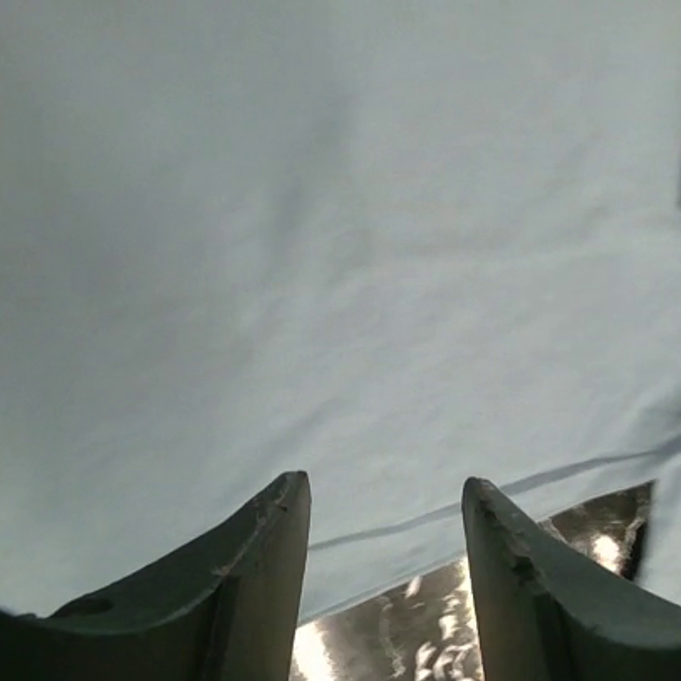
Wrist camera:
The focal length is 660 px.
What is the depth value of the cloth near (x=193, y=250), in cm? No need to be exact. It's roughly 21 cm from the lens.
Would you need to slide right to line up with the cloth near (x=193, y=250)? nope
